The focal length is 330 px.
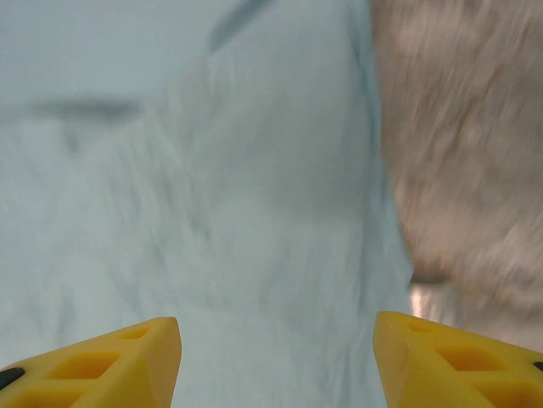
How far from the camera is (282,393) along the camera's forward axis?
0.211m

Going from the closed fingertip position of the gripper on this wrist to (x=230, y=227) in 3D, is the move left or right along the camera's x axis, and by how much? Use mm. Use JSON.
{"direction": "left", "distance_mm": 29}

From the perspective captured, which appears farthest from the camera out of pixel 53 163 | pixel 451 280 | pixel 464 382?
pixel 53 163

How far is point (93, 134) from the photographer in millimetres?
224

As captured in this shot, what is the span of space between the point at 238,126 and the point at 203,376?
16.6 cm

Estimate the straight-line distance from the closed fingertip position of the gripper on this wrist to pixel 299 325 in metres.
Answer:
0.127

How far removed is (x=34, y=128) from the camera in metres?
0.234

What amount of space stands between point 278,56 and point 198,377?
0.719 feet

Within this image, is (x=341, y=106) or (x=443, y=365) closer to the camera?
(x=443, y=365)

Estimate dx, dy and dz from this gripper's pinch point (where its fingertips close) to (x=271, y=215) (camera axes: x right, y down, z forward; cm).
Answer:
(-0.2, -2.8, 12.3)

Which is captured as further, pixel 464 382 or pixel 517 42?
pixel 517 42

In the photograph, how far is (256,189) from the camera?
21.7cm

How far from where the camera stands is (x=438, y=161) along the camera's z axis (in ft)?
0.684

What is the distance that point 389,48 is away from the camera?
0.215 m

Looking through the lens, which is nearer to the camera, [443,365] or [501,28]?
[443,365]

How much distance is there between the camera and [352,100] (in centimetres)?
21.5

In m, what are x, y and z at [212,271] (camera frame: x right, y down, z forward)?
(-0.040, 0.044, 0.219)

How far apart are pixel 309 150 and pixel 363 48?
0.075m

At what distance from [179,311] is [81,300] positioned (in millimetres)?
71

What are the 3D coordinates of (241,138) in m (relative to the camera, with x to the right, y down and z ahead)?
(-0.020, -0.043, 0.217)

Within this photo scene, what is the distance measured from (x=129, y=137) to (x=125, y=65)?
5.4cm

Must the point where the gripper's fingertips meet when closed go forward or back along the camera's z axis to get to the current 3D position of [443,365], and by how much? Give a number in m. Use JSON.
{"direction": "back", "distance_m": 0.030}

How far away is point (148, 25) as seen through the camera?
23.2 centimetres

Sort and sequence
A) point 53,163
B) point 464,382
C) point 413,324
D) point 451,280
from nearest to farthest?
point 464,382
point 413,324
point 451,280
point 53,163

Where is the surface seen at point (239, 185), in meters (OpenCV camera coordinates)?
(-0.022, -0.012, 0.217)

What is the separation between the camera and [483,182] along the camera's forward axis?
0.205m

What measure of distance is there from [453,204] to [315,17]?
0.498 feet
